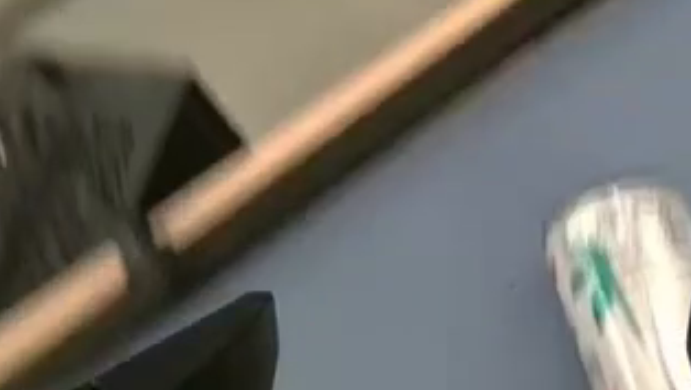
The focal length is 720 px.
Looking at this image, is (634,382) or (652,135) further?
(652,135)

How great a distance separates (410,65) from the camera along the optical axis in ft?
1.180

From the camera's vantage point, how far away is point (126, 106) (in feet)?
2.586

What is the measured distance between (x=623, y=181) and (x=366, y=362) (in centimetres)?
14.0

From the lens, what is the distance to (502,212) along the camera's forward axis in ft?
1.051

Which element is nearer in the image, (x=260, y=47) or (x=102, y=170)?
(x=102, y=170)

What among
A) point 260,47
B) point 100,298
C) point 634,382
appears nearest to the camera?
point 634,382

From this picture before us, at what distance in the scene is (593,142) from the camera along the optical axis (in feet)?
1.058

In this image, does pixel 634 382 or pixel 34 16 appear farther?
pixel 34 16

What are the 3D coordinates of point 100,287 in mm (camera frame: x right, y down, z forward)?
(-110, 42, 337)

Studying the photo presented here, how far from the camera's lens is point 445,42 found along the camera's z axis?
1.182 ft

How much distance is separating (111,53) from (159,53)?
122 mm

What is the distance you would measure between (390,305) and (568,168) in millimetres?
103

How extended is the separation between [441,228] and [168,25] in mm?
1486

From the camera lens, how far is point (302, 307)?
0.328 m

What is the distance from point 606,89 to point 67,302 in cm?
27.2

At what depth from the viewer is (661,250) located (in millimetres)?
246

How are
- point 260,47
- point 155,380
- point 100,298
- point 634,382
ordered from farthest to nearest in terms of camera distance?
point 260,47, point 100,298, point 634,382, point 155,380

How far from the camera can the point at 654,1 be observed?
345 mm

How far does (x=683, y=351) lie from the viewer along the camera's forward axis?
226 mm

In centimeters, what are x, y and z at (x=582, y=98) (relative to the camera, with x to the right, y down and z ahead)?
(11.4, -4.7, 33.3)

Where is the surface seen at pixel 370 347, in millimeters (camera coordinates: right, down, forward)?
(12, 66, 311)

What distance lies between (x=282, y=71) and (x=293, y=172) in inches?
48.12
